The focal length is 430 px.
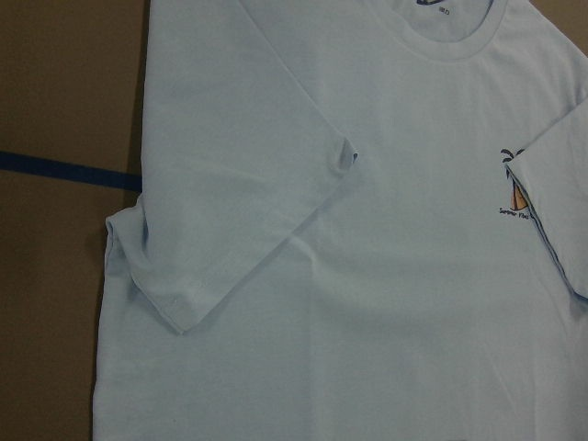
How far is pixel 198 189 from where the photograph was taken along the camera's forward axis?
27.6cm

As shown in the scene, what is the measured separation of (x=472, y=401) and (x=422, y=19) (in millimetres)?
332

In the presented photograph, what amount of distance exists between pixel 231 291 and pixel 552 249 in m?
0.328

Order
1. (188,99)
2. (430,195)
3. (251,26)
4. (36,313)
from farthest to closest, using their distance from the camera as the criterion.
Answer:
(430,195)
(251,26)
(188,99)
(36,313)

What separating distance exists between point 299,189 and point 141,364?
153 mm

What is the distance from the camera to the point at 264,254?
0.292 m

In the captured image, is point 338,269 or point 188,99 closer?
point 188,99

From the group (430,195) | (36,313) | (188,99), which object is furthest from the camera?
(430,195)

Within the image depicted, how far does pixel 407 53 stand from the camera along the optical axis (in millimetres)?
366

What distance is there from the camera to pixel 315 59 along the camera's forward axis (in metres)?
0.325

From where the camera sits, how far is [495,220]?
392 mm

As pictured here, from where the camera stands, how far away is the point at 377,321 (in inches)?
12.81

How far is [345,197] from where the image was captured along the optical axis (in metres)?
0.324

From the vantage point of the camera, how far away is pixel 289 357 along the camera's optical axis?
29.1 cm

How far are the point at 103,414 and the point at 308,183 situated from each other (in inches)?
7.63

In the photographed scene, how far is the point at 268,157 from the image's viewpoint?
300mm

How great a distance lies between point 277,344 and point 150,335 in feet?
0.274

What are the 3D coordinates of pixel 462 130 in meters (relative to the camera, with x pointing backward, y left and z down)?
(-0.386, -0.152, -0.083)

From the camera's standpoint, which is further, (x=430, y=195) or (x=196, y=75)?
(x=430, y=195)

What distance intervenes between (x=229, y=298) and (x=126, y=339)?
6.6 centimetres

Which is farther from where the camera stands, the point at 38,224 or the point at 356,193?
the point at 356,193

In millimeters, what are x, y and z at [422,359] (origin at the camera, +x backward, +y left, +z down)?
(-341, -102, 109)

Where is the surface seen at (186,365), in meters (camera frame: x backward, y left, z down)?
(-0.262, 0.066, 0.087)
